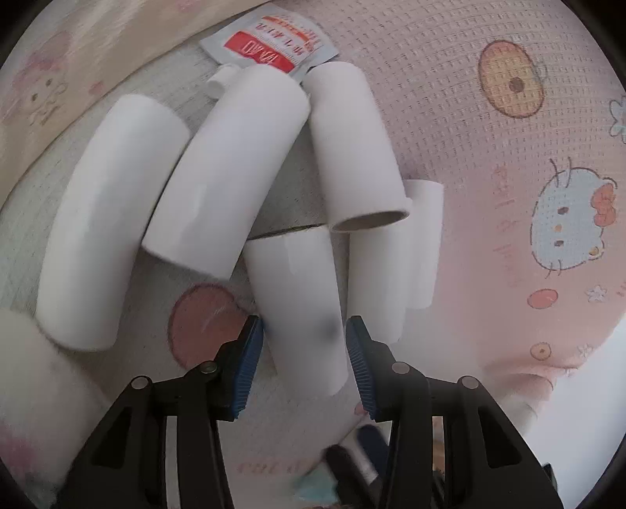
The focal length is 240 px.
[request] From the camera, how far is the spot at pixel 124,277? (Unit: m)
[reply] 0.070 m
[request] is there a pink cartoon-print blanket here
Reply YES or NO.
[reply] YES
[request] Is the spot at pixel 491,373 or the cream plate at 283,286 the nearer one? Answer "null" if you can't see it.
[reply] null
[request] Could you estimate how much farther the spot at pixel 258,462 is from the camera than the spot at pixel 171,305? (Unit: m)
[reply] 0.036 m
